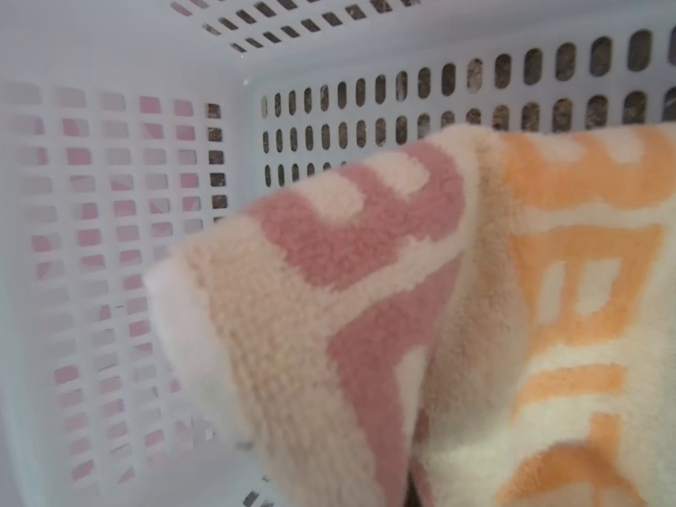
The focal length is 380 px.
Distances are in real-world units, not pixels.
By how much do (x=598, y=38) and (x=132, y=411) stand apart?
23.1 centimetres

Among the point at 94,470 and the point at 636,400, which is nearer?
the point at 636,400

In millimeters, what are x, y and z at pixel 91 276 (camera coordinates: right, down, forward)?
(-104, 9, 168)

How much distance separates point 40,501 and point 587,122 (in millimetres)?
248

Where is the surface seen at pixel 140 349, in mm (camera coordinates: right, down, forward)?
(-91, 41, 184)

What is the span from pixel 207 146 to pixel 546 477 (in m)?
0.18

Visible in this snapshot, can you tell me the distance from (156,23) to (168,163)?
0.05 m

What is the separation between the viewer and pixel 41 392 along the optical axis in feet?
0.53

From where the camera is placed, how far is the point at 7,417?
16.2 centimetres

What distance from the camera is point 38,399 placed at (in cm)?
16.2

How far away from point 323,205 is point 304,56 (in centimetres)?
12.3

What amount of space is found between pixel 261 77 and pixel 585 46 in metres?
0.14

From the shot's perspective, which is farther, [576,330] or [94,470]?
[94,470]

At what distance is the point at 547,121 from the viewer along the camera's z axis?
0.388 ft

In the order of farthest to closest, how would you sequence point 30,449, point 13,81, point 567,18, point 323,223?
1. point 30,449
2. point 13,81
3. point 567,18
4. point 323,223

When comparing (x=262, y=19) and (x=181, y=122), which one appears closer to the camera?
(x=262, y=19)

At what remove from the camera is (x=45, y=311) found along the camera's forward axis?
160 mm

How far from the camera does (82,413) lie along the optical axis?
0.17m

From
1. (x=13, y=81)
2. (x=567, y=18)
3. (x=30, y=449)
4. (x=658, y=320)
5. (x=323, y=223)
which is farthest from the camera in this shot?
(x=30, y=449)

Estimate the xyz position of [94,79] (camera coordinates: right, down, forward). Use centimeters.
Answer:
(-9.7, -6.6, 15.7)

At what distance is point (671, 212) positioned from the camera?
0.08 meters

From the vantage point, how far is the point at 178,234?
0.19 metres

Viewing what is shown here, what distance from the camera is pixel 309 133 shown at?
178 millimetres
